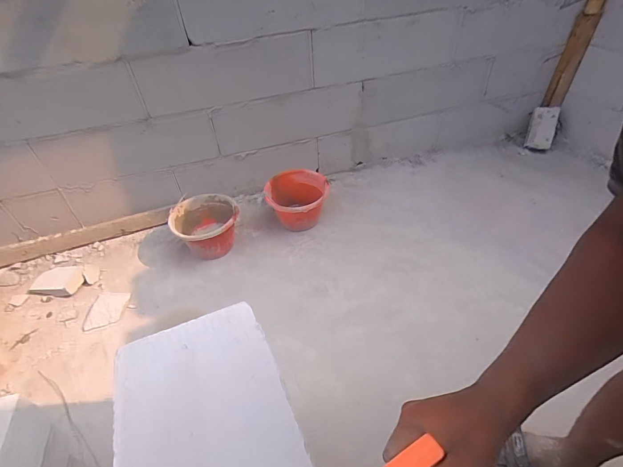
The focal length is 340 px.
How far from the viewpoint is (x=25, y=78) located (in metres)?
1.018

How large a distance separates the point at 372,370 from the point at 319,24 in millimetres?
1036

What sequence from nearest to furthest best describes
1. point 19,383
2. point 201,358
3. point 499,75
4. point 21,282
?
point 201,358 → point 19,383 → point 21,282 → point 499,75

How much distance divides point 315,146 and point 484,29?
2.417 ft

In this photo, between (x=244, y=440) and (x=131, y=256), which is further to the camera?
(x=131, y=256)

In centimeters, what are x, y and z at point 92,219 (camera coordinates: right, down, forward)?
(-88.8, -5.5, 137.4)

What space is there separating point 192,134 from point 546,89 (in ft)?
4.795

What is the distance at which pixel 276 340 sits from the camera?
101.7cm

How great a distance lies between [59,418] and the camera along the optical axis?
0.832m

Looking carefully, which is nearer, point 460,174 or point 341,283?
point 341,283

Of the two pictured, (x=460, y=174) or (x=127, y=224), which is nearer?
(x=127, y=224)

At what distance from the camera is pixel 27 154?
1.124 m

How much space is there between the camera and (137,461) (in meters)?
0.366

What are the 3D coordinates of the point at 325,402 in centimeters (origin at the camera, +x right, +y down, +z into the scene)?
(3.7, 44.6, 89.3)

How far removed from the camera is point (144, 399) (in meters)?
0.418

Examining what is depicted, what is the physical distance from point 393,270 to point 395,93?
69.6cm

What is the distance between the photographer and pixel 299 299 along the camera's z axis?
1.139 meters

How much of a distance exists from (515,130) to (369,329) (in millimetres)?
1194

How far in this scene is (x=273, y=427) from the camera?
388mm

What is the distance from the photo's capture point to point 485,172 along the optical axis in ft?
4.951

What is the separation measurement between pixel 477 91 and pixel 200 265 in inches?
51.73

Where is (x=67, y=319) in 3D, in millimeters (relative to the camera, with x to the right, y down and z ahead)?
(-773, 273, 1075)

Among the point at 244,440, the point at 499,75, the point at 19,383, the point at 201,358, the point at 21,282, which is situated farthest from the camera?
the point at 499,75
